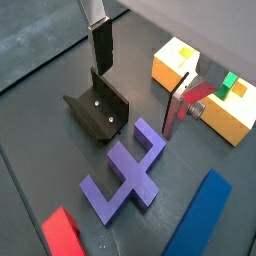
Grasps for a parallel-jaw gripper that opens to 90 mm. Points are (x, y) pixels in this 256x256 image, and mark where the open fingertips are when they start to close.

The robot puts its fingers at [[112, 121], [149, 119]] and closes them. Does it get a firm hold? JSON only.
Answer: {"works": false, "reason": "slips"}

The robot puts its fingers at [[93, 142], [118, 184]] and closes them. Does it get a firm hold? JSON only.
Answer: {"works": false, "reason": "finger_hits_object"}

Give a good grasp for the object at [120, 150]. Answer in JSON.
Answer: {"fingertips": [[112, 183], [156, 181]]}

